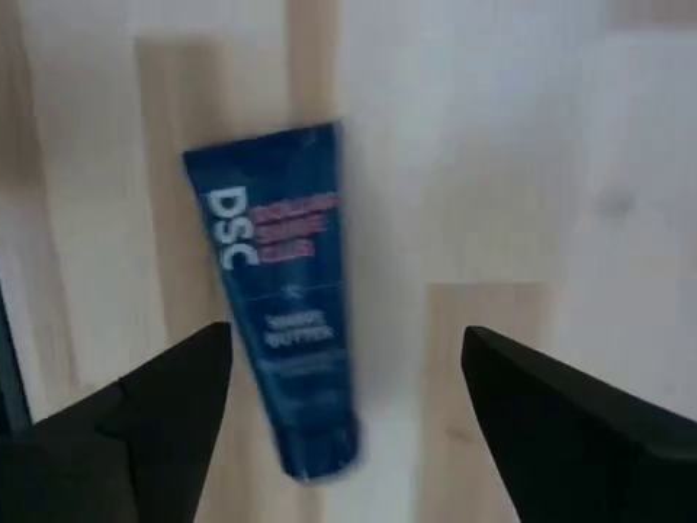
How far from the camera would you say point x=67, y=257 is? Answer in centimeters. Digits only. -> 14.5
From this vantage point, how far off is the navy tube @ x=276, y=302? Answer in centimeters. Digits only. -> 13.3
Compute the norm of the vector from point x=540, y=31 to the navy tube @ x=276, y=302. Answer in centimeters. Digits only. -> 10.4
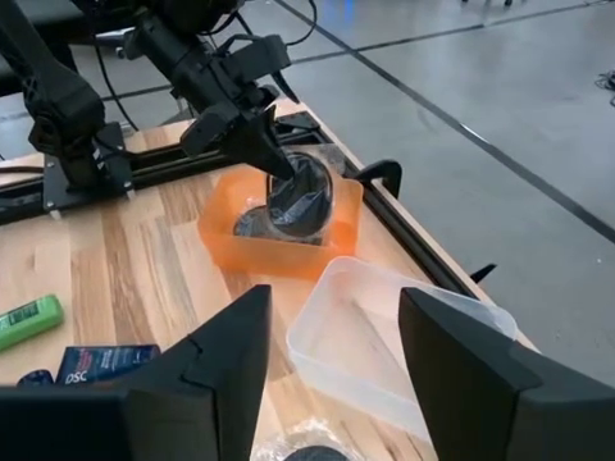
How far from the camera would you say point x=564, y=284 is? Answer in centimeters. Digits only. -> 161.2
From this vantage point, how far off is point x=24, y=351? Answer in centimeters. Digits only. -> 43.6
Compute the norm of the vector from point x=241, y=347 to point x=24, y=351. Answer in centimeters. Digits only. -> 47.9
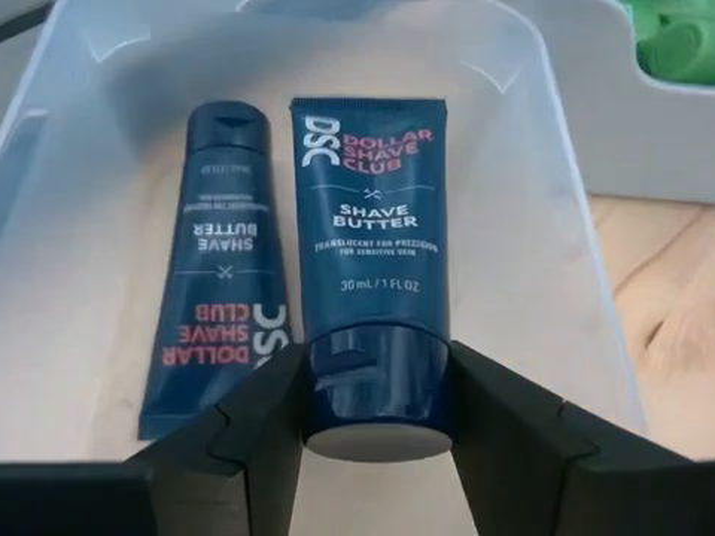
How far from the camera would you say the dark navy tube @ x=371, y=237 is? Answer in centimeters. Digits only. -> 9.9
From this vantage point, how far off is point x=100, y=192? Answer in centimeters. Digits only. -> 14.5
Compute the norm of the vector from point x=100, y=192 to the dark navy tube @ x=371, y=237. Answer in centimeters. Digits only. -> 9.5
